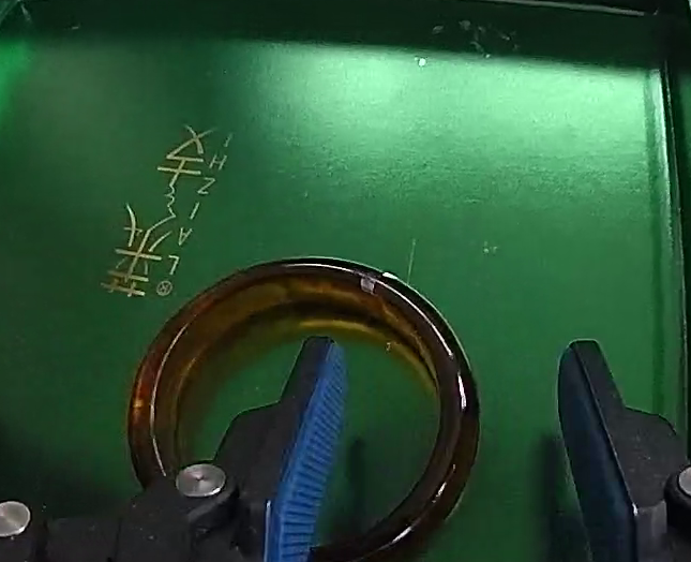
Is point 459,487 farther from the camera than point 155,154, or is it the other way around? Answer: point 155,154
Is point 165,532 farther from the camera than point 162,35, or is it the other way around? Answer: point 162,35
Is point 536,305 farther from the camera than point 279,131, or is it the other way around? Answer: point 279,131
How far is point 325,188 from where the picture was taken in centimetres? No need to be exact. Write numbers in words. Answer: nineteen centimetres
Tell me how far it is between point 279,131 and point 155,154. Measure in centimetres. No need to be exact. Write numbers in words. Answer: four centimetres
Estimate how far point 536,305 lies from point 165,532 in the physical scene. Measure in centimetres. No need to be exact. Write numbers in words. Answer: eleven centimetres
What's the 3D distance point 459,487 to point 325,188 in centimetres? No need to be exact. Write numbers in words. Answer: ten centimetres
